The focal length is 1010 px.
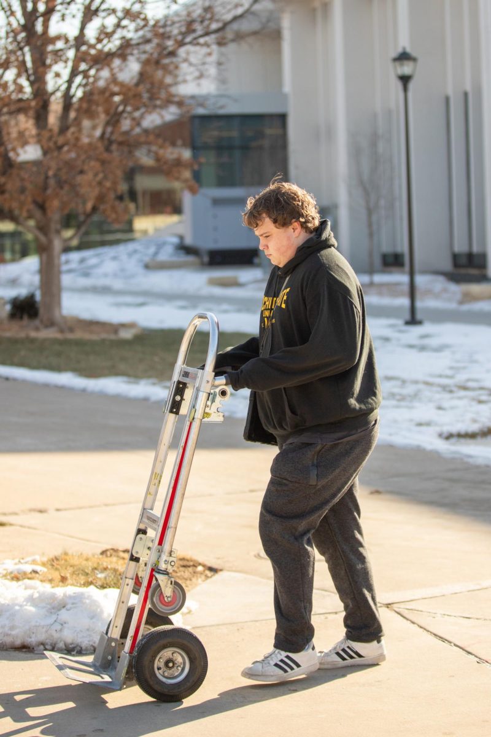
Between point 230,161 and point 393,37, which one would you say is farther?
point 230,161

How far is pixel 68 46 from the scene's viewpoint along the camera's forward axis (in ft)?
53.3

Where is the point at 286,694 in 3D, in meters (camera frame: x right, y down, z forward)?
(0.15, 1.16, 3.57)

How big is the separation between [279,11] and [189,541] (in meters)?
34.7

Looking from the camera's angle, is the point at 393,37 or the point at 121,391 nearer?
the point at 121,391

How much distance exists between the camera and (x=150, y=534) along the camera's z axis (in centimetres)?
479

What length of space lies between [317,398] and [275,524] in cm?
47

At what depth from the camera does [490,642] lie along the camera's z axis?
13.1ft

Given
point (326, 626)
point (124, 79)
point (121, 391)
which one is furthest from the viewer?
point (124, 79)

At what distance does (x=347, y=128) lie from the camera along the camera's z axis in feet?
118

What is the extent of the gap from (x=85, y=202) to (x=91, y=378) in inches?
236

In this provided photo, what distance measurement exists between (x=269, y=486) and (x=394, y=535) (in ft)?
7.24

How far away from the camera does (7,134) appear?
55.4 feet

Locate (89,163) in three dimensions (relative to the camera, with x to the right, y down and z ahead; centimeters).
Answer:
(-251, -330, 1625)

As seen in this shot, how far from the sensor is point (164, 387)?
11789mm

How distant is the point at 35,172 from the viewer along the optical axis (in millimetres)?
16672

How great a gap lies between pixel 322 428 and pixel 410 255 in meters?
15.4

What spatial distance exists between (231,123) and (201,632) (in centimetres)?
4074

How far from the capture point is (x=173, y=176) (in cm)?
1812

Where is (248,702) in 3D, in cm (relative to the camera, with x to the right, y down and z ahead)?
(1, 116, 351)

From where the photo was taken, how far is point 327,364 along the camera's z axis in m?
3.45

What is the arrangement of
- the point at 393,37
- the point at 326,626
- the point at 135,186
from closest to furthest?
1. the point at 326,626
2. the point at 393,37
3. the point at 135,186

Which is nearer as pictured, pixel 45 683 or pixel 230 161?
pixel 45 683
